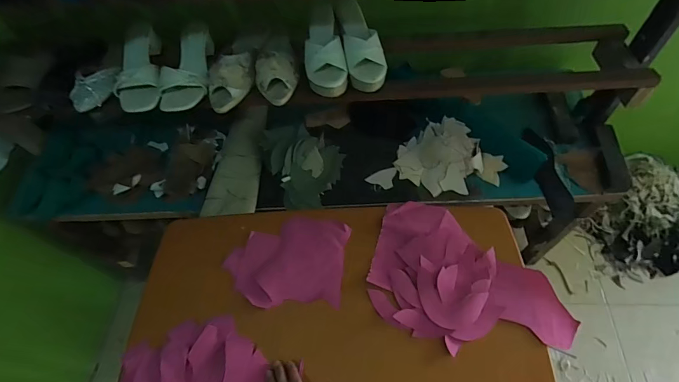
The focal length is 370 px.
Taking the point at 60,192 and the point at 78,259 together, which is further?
the point at 78,259

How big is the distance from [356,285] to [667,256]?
134.7 cm

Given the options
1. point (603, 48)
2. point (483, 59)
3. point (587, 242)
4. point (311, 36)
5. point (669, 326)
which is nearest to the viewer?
point (311, 36)

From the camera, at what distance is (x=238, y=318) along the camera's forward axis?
678mm

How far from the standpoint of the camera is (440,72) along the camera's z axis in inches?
44.32

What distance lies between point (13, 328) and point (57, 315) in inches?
3.88

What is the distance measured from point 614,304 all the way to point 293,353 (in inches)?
47.88

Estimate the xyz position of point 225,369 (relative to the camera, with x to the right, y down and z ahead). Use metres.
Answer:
(-0.190, 0.300, 0.629)

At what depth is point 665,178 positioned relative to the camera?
1463 mm

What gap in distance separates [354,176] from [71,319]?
2.973 ft

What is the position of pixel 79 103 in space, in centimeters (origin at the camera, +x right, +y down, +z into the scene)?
(-51.4, -17.4, 75.9)

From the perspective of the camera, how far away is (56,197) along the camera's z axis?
96.6cm

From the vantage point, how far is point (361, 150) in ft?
3.406

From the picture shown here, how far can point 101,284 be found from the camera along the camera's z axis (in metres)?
1.191

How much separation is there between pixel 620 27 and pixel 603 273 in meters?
0.923

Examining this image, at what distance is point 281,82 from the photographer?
75.6 centimetres

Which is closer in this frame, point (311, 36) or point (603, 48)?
point (311, 36)

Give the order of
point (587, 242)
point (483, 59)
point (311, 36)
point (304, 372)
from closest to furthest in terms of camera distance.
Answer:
point (304, 372) → point (311, 36) → point (483, 59) → point (587, 242)

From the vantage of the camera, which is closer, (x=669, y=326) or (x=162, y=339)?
(x=162, y=339)

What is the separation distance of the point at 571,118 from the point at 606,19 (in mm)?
244

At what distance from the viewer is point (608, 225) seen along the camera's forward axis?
1.427 metres

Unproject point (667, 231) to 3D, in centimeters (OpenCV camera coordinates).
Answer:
(124.9, 15.3, 136.3)

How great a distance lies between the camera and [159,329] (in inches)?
26.02
